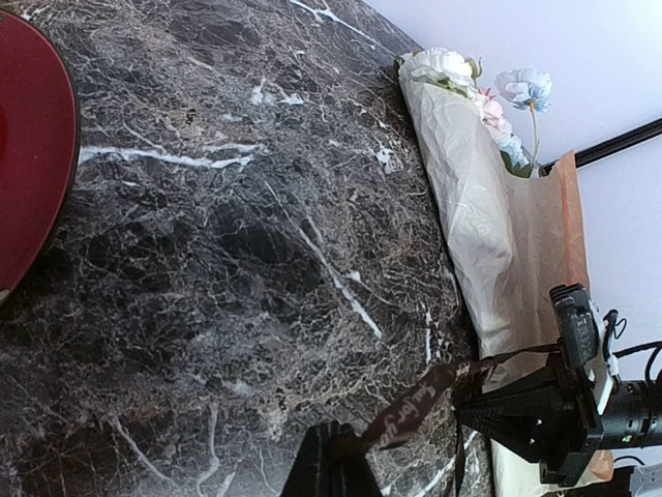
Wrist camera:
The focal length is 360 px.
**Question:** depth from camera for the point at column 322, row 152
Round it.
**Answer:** 23 centimeters

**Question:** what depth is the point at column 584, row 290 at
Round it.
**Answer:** 18 centimeters

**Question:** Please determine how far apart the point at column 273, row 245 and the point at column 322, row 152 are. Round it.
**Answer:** 8 centimeters

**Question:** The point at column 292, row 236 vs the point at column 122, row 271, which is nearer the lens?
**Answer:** the point at column 122, row 271

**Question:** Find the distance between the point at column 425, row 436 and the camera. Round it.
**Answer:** 22 centimeters

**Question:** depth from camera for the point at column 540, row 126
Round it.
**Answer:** 66 centimeters

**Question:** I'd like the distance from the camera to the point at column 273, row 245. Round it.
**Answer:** 18 centimeters

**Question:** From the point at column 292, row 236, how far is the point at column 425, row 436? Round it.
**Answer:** 17 centimeters

